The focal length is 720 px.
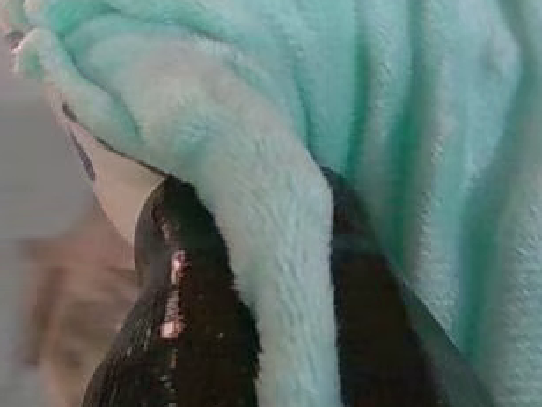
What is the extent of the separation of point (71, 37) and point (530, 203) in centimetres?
6.7

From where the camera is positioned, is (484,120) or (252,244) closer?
(252,244)

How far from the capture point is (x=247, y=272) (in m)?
0.065

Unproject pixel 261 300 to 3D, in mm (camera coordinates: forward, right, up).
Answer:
(64, -1, -9)

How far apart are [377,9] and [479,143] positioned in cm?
2.5

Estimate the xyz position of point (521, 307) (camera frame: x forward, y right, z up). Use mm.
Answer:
(89, 30, -12)

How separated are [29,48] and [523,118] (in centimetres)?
7.3

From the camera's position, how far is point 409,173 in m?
0.103

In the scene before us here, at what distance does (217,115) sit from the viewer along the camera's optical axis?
7.6 cm

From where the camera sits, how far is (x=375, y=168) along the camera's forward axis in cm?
10.3

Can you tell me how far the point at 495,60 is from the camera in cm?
11.4

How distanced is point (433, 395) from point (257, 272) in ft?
0.058

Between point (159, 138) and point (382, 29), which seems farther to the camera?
point (382, 29)

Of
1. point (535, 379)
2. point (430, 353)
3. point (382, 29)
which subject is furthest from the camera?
point (382, 29)

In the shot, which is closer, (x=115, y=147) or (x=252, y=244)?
(x=252, y=244)

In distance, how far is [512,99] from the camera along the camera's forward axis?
112 millimetres

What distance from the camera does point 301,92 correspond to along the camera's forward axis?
10.0 centimetres

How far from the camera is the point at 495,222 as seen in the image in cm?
9.7

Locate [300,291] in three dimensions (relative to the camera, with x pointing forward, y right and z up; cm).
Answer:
(6.4, 0.2, -0.8)

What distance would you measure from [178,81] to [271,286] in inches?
1.17

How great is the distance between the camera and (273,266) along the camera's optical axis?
0.065 m

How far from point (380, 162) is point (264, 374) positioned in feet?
0.163

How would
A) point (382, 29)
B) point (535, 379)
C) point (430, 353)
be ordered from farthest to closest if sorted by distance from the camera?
point (382, 29) → point (535, 379) → point (430, 353)
